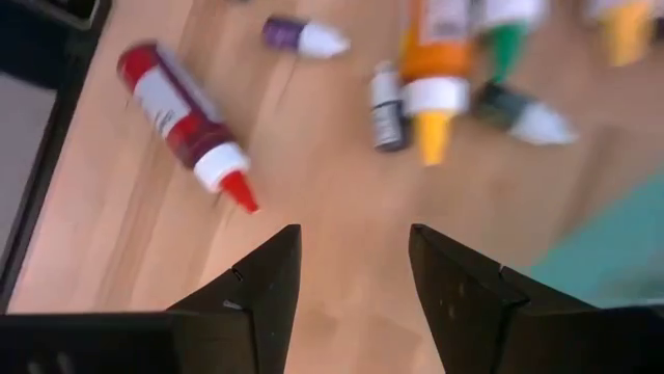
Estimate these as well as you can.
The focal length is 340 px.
How far vertically does the small dark food coloring bottle near (517, 113) sit from the gripper's forward line, in the gripper's own frame in centimetres? Answer in JSON. Count up as positive. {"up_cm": 3.2}
Before grasping, in my camera's picture, do I need to go up or down to point straight at the purple bottle near (309, 37)? Answer in JSON. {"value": "up"}
What lateral correction lines the TCP up with the purple bottle near (309, 37) in centimetres? Answer in JSON. Positive means right. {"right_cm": -2.3}
In the direction the gripper is pointing, how far off is the purple bottle near (309, 37) in centimetres? Answer in JSON. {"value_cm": 11.1}
Is the small dark food coloring bottle near (517, 113) still farther away than 20cm along the line the tool tip is pointing? Answer in JSON. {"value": false}
What lateral offset do the fingertips have to make up to be aligned with the small dark food coloring bottle near (517, 113) in centimetres? Answer in JSON. Use signs: + is right. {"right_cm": 8.0}
